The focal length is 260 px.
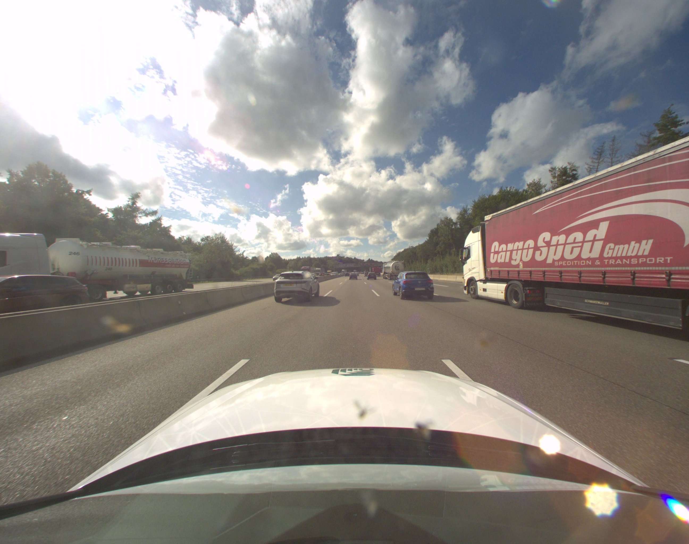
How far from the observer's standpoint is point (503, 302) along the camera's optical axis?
12.1m

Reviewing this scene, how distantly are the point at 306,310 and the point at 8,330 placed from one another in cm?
731

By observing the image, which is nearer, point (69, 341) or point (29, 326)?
point (29, 326)

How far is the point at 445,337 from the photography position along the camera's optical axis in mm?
5824

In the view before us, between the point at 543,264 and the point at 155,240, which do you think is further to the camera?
the point at 155,240

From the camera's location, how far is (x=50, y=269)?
13.8 meters

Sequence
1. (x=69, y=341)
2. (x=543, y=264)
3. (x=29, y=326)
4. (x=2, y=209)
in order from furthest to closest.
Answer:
1. (x=2, y=209)
2. (x=543, y=264)
3. (x=69, y=341)
4. (x=29, y=326)

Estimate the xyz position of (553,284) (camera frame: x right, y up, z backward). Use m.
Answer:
(7.03, -0.49, -8.89)

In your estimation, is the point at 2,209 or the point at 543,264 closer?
the point at 543,264

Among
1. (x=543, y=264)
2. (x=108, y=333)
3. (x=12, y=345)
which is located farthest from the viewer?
(x=543, y=264)

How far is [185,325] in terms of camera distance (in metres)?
7.84

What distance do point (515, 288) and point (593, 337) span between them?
4822mm

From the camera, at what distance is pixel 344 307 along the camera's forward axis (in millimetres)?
11339

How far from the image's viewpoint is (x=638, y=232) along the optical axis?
19.0ft

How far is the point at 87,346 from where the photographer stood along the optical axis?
18.4ft

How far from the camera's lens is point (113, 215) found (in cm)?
5160

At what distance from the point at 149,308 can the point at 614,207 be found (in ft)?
42.8

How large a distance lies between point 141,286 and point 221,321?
16158mm

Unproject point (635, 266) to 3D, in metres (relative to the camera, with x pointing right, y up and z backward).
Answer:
(6.49, 0.08, -5.85)

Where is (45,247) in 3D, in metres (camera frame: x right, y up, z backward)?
(-16.06, 1.20, -13.63)

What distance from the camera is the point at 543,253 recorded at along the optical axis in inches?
338

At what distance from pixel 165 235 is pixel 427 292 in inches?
2828

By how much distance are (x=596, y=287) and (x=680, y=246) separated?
265 centimetres
